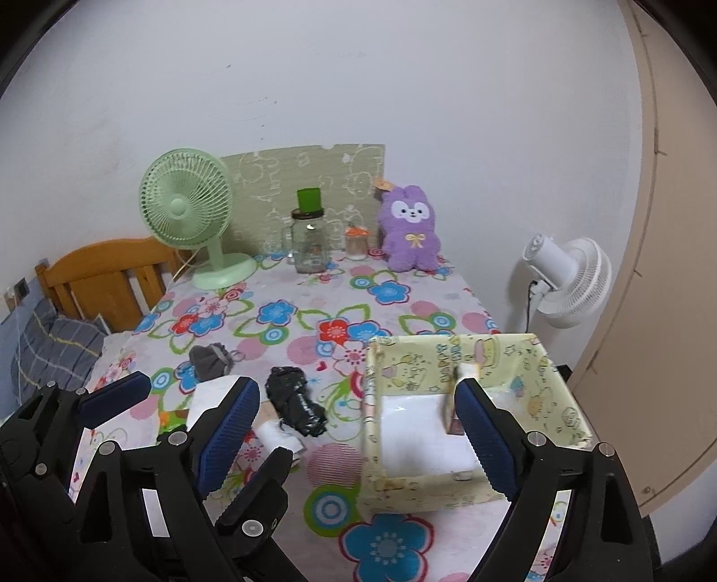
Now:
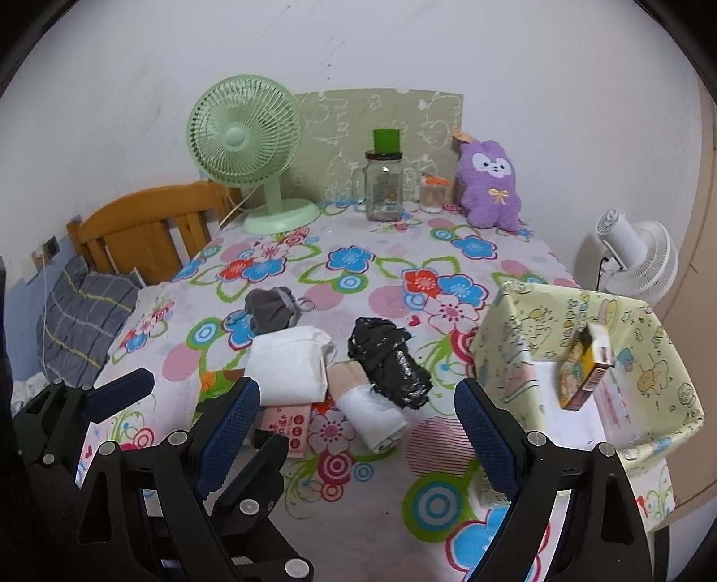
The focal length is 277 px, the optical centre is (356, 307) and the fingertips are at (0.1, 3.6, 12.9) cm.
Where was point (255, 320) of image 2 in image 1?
[197, 371]
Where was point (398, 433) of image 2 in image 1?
[298, 455]
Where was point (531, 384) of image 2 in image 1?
[366, 420]
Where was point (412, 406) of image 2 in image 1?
[312, 435]
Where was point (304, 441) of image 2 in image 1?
[234, 461]
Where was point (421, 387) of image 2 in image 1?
[316, 420]
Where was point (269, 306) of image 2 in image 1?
[206, 360]
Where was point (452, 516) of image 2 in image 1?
[343, 518]
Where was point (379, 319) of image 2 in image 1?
[290, 367]
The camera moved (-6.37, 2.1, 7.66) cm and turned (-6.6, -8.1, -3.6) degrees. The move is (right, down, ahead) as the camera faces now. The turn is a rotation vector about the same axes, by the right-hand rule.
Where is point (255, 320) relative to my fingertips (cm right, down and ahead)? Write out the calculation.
Same point in image 1: (197, 371)
Lens distortion: too large to triangulate
Estimated depth ≈ 28.5 cm
Right of the camera ≈ -10.9 cm
Down from the camera ≈ 1.5 cm
From the fingertips = (right, down, depth) - fingertips = (-10.9, 1.5, 28.5) - (0.1, 3.6, 12.9) = (-11.0, -2.1, 15.6) cm
Would closing now pinch that exact spot? no
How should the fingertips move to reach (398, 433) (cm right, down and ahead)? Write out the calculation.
Same point in image 1: (298, 455)
Lens distortion: too large to triangulate
Estimated depth ≈ 19.1 cm
Right of the camera ≈ 3.2 cm
Down from the camera ≈ 9.5 cm
From the fingertips = (right, down, depth) - fingertips = (3.2, 9.5, 19.1) - (0.1, 3.6, 12.9) = (3.1, 5.9, 6.2) cm
Would closing now pinch that exact spot? no
